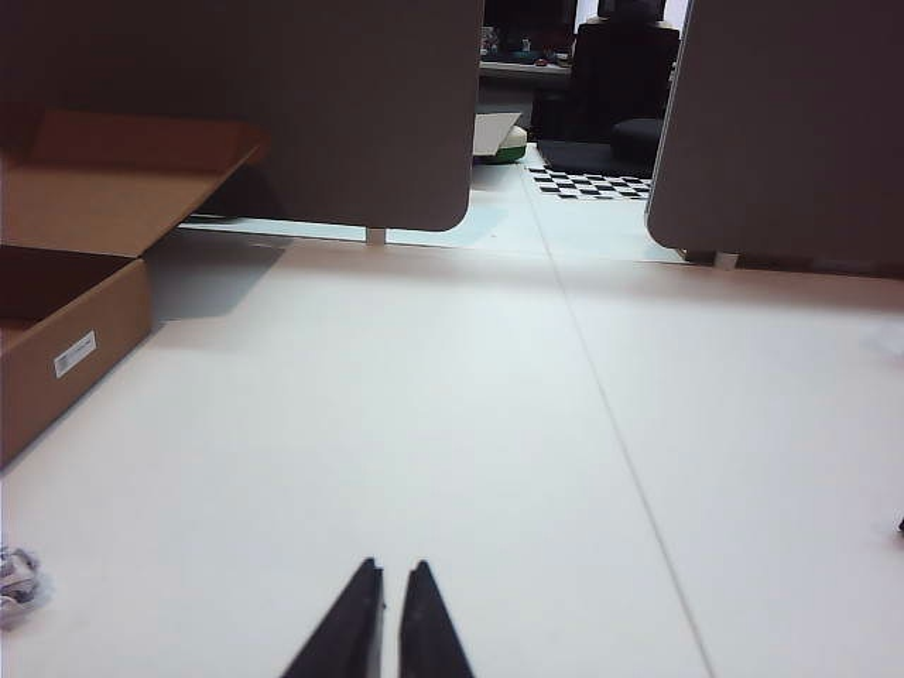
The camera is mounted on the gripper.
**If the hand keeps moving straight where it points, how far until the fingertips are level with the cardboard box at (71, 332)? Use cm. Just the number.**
27.2

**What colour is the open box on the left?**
Brown.

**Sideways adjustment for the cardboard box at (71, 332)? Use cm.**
left by 23.5

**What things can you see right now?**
I can see a white table, an open cardboard box, a small crumpled object, two divider panels, a checkered pattern, a black chair and a desk in the background.

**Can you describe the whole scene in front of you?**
I'm looking across a mostly empty white tabletop, with an open box on the left and the dark tips of my gripper at the bottom. Two dark divider panels stand at the far side, and through the gap between them I can see a checkered pattern, a black chair and another desk. A small crumpled item sits at the left edge, and a bit of something dark shows at the right edge.

